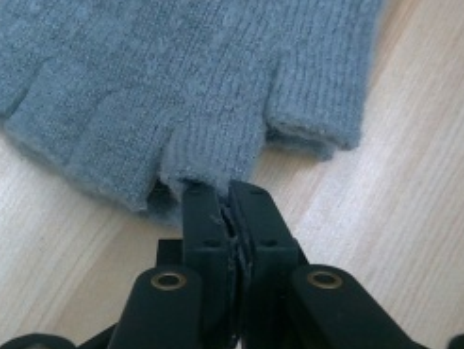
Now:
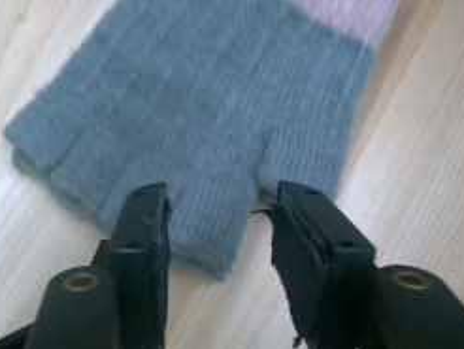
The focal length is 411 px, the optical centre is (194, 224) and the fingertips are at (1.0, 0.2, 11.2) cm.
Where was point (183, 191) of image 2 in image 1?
[172, 133]
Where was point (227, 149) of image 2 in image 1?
[226, 80]
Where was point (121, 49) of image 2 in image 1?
out of view
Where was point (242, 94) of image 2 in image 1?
[241, 8]
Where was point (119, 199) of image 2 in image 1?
[90, 148]
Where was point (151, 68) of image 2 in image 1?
out of view
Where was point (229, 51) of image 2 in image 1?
out of view
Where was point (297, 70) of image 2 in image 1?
out of view
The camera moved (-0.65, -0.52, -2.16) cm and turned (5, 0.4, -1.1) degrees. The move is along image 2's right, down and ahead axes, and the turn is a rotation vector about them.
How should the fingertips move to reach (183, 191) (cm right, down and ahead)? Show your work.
Same point in image 1: (172, 133)
Lens distortion: small
Corrected for the turn = (172, 133) rotated by (-5, -0.4, 1.1) degrees = (171, 170)
Disparity in y = 170 − 191 = -21 px
Pixels from centre = 170 − 224 = -54 px
Depth = (focal length × move down − pixels from centre × move ahead) ÷ disparity = (411 × (-0.52) − (-54) × (-2.16)) ÷ (-21) = (-213.72 − 116.64) ÷ (-21) = -330.36 ÷ (-21) = 15.7 cm
Right of the camera = (x − centre x) × depth ÷ focal length = (183 − 194) × 15.7 ÷ 411 = -0.4 cm
Down from the camera = (y − centre y) × depth ÷ focal length = (191 − 224) × 15.7 ÷ 411 = -1.3 cm
Offset = (right, down, depth) − fingertips = (-0.4, -1.3, 15.7) − (1.0, 0.2, 11.2) = (-1.4, -1.5, 4.5) cm
Would closing now pinch that exact spot? no
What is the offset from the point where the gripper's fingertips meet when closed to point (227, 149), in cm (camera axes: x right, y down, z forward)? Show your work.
Same point in image 1: (226, 80)
Lens distortion: small
Corrected for the turn = (226, 80) rotated by (-5, -0.4, 1.1) degrees = (225, 120)
Disparity in y = 120 − 149 = -29 px
Pixels from centre = 120 − 224 = -104 px
Depth = (focal length × move down − pixels from centre × move ahead) ÷ disparity = (411 × (-0.52) − (-104) × (-2.16)) ÷ (-29) = (-213.72 − 224.64) ÷ (-29) = -438.36 ÷ (-29) = 15.1 cm
Right of the camera = (x − centre x) × depth ÷ focal length = (227 − 194) × 15.1 ÷ 411 = 1.2 cm
Down from the camera = (y − centre y) × depth ÷ focal length = (149 − 224) × 15.1 ÷ 411 = -2.8 cm
Offset = (right, down, depth) − fingertips = (1.2, -2.8, 15.1) − (1.0, 0.2, 11.2) = (0.2, -3.0, 3.9) cm
Would closing now pinch that exact spot? no
